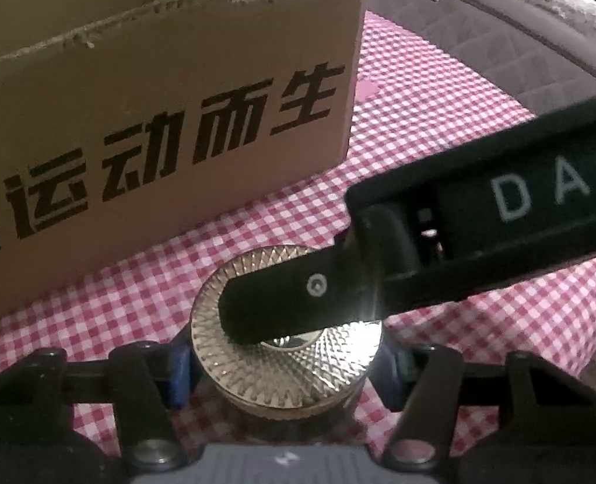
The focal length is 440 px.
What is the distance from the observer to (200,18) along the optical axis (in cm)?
13.7

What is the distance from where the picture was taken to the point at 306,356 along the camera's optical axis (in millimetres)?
120

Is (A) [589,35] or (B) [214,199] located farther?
(A) [589,35]

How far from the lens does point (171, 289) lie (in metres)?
0.189

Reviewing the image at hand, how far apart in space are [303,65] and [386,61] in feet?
0.636

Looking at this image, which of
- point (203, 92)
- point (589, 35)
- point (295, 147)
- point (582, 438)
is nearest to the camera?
point (582, 438)

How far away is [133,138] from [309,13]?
0.087 meters

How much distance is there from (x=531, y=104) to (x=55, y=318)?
625mm

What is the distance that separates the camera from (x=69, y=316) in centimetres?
17.7

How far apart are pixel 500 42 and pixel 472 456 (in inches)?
25.11

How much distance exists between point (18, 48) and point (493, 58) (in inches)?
23.86

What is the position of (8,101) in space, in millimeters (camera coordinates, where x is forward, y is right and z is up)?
(115, -94, 45)

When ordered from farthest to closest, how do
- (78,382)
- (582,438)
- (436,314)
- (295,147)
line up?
1. (295,147)
2. (436,314)
3. (78,382)
4. (582,438)

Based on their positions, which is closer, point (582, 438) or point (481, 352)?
point (582, 438)

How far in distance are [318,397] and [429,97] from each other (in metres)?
0.260

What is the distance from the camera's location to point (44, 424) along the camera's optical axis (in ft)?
0.202

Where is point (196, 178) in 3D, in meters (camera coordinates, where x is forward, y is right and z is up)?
(0.191, -0.045, 0.028)

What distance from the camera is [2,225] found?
144mm

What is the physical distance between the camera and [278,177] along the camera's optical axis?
22.3 cm

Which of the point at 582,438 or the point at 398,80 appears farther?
the point at 398,80

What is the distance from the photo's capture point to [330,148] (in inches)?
9.15

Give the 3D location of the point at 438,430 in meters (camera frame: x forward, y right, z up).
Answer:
(0.069, 0.025, -0.033)

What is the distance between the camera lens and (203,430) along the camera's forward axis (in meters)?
0.147
